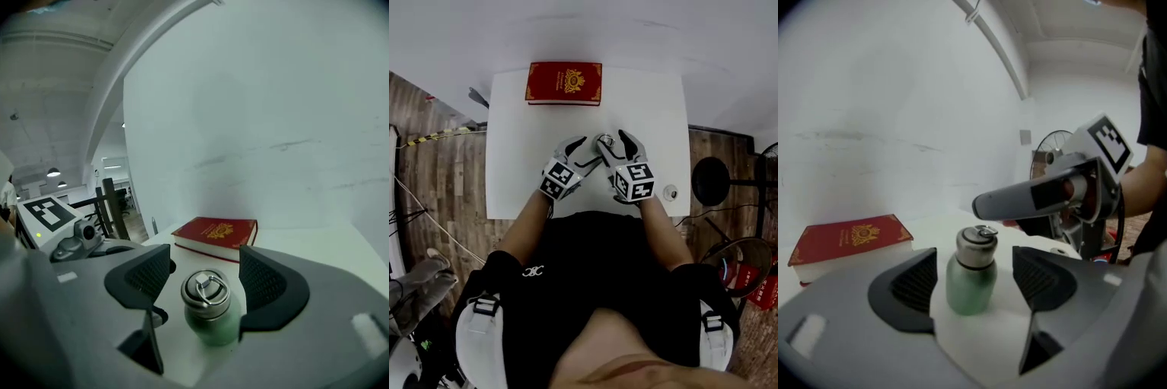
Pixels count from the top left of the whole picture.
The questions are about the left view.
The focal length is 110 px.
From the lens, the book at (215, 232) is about 0.372 meters away.
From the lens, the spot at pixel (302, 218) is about 0.286 meters away.
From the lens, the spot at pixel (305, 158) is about 0.249 meters away.
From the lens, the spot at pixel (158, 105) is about 0.538 meters away.
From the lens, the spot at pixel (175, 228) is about 0.578 meters away.
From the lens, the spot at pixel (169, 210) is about 0.677 meters away.
